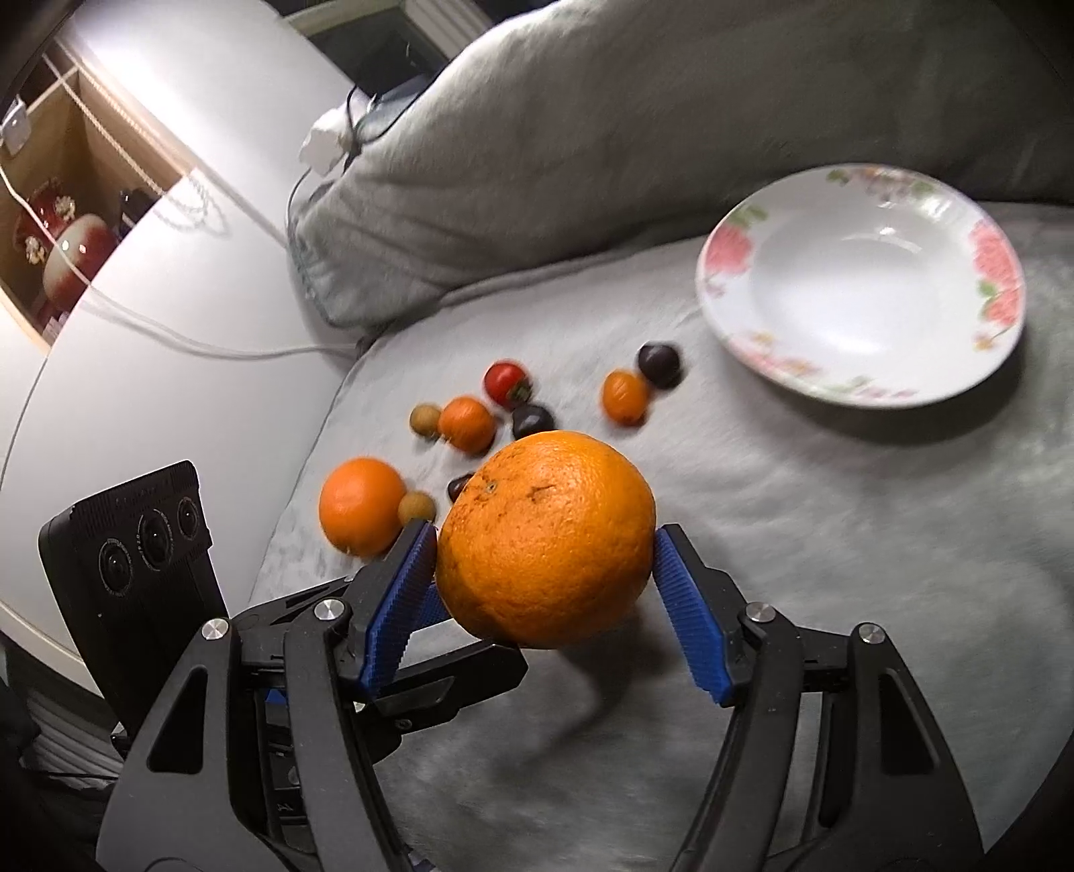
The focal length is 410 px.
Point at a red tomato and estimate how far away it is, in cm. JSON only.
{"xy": [509, 386], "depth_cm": 26.1}
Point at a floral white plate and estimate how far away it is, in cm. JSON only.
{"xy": [859, 286], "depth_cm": 15.9}
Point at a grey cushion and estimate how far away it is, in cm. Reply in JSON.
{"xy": [591, 125], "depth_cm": 20.9}
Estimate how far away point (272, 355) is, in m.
0.45
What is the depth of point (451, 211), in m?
0.32
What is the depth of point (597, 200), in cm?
26.2
